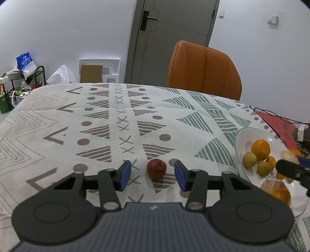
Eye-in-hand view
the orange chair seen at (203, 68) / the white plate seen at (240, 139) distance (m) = 0.56
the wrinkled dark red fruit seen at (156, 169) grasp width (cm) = 2
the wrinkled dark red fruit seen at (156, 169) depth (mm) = 164
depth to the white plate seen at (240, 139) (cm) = 22
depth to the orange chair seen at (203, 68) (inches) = 26
